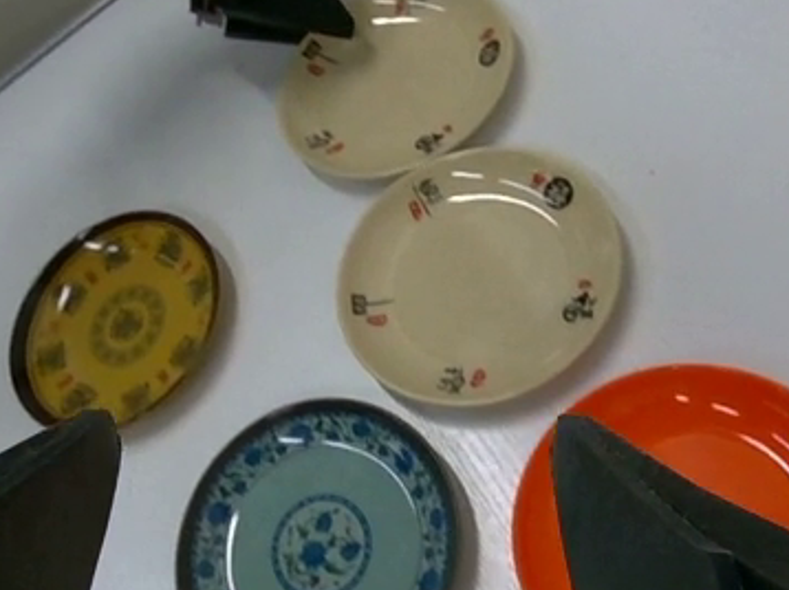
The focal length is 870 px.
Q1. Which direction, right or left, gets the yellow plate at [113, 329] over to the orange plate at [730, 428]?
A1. Right

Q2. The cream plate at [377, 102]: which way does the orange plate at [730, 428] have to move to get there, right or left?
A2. Left

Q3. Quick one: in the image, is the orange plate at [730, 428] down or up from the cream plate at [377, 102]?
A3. Down

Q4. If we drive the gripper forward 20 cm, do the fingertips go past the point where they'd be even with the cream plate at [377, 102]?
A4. No

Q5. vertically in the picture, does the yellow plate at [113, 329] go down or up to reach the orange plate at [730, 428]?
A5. Down

